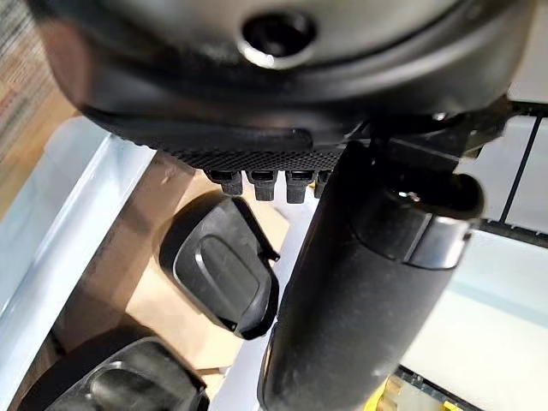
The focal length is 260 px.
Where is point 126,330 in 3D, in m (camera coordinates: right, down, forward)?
(-0.176, 0.124, 0.286)

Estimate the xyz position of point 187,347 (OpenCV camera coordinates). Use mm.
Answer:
(-145, 188, 380)

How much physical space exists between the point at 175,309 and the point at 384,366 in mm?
335

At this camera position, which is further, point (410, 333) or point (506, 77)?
point (410, 333)

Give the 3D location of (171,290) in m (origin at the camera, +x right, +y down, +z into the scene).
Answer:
(-0.149, 0.094, 0.336)

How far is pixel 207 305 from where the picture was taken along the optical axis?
0.36 m

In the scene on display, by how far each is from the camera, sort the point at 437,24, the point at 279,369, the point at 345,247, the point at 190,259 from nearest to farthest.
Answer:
the point at 437,24
the point at 345,247
the point at 279,369
the point at 190,259

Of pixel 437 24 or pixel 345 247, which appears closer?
pixel 437 24

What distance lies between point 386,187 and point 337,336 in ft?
0.14

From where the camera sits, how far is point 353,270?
0.06 metres

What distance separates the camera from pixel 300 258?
7.2 cm

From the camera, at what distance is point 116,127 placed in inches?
2.31

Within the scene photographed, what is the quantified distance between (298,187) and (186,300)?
11.00 inches

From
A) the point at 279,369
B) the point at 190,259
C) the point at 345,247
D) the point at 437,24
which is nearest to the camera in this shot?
the point at 437,24

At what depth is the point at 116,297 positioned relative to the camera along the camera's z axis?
12.11 inches

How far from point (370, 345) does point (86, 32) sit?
9.0cm

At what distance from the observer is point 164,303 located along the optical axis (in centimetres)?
33.3

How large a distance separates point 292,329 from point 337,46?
70mm

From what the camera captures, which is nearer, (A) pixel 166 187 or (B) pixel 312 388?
(B) pixel 312 388

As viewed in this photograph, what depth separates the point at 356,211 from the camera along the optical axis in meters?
0.06

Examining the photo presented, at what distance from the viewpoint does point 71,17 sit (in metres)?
0.04

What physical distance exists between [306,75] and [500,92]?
0.125 feet

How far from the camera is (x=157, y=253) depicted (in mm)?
311
